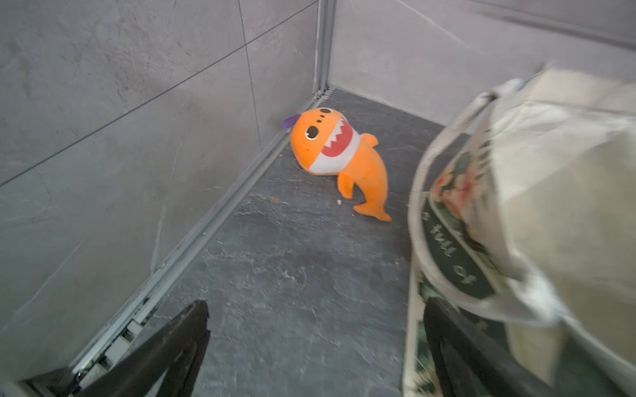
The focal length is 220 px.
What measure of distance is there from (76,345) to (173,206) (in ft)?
0.62

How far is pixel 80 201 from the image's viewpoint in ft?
0.75

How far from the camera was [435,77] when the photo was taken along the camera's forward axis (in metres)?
0.52

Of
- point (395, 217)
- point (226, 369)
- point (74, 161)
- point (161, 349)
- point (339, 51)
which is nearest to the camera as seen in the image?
point (161, 349)

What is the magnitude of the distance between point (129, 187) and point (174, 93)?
0.12 m

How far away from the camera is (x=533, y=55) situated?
0.43m

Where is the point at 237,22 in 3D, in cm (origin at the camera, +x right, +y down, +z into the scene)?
(-11.3, -22.6, 31.6)

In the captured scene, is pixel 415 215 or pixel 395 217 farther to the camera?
pixel 395 217

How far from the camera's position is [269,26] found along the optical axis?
375mm

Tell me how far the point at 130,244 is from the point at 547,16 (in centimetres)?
74.7

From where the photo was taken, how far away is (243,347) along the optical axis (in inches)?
10.84

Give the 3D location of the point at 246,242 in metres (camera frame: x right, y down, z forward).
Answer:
(-0.112, 0.077, 0.353)

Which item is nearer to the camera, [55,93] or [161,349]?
[161,349]

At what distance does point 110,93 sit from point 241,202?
0.22 meters

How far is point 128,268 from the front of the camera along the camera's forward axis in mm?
308

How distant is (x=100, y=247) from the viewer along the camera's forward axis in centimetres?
26.4

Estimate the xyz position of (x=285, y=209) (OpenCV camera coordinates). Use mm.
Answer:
(-56, 30, 392)

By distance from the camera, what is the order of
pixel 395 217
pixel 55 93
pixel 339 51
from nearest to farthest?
pixel 55 93, pixel 395 217, pixel 339 51

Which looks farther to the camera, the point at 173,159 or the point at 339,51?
the point at 339,51

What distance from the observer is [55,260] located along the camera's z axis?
0.23m

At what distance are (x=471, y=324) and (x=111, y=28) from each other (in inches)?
12.51

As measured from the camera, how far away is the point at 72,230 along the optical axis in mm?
231

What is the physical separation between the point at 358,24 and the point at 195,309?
0.61 m
